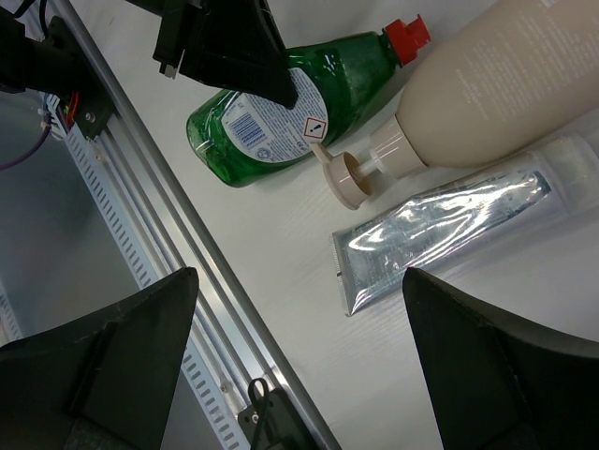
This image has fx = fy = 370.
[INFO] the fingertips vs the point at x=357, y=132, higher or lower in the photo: Lower
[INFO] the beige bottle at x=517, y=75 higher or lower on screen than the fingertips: Higher
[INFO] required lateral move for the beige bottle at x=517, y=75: Right
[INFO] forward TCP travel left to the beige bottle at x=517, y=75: 121 mm
